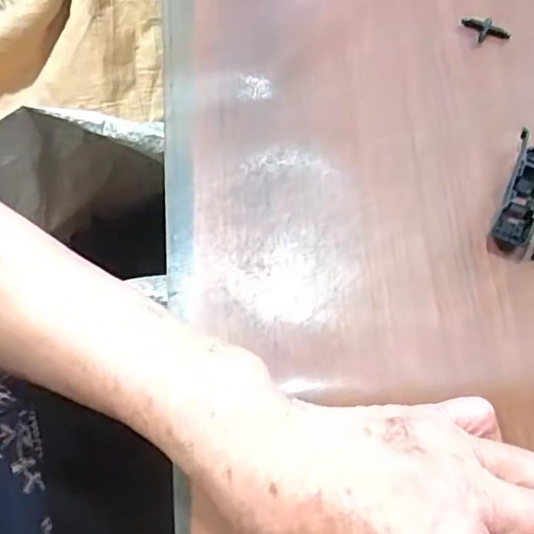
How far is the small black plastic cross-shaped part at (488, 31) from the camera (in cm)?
33.3
